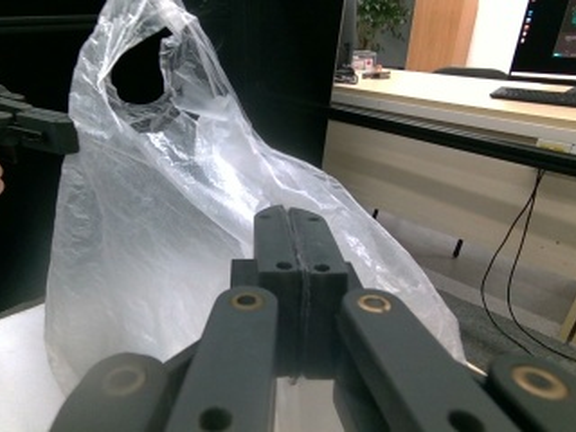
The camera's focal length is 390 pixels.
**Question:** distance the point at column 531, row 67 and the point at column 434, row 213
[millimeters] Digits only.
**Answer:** 638

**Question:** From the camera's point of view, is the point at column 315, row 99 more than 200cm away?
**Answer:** Nope.

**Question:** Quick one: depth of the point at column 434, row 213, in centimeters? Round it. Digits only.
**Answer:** 156

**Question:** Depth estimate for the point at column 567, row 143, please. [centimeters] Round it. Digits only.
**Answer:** 116

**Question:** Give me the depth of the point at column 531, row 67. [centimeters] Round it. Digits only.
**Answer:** 153

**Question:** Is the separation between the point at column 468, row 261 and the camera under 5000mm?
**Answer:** Yep.

